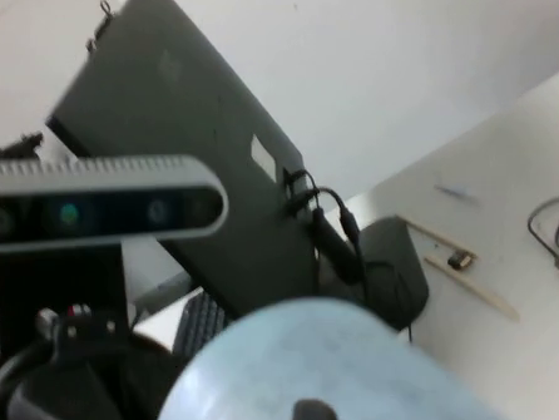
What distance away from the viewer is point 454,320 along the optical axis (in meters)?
0.783

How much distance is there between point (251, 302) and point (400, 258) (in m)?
0.301

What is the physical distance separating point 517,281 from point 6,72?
2.705m

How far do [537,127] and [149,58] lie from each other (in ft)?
1.618

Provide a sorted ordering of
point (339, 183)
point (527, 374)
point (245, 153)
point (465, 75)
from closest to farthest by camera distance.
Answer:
1. point (527, 374)
2. point (245, 153)
3. point (465, 75)
4. point (339, 183)

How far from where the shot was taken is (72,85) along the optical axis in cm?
59.9

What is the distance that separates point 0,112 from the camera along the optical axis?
123.72 inches

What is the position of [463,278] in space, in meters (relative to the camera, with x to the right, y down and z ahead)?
(0.197, 0.074, 0.821)

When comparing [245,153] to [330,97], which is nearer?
[245,153]

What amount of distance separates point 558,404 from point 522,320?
0.115 metres

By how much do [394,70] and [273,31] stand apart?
232 mm

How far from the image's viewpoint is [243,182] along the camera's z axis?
0.818 m

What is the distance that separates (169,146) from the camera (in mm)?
691

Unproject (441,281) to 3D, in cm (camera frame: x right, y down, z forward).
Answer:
(18.0, 8.0, 84.9)

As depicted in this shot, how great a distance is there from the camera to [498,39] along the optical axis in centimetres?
133.9

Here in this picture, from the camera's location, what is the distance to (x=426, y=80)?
141.4 cm

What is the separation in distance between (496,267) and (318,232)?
21.0 centimetres

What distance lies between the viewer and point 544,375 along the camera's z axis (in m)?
0.651

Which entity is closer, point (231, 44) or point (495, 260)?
point (495, 260)

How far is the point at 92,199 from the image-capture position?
9.54 inches

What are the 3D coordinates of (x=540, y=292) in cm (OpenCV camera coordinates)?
(24.8, 7.9, 73.3)

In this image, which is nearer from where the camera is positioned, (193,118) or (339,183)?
(193,118)

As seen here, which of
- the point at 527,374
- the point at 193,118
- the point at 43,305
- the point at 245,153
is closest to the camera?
the point at 43,305
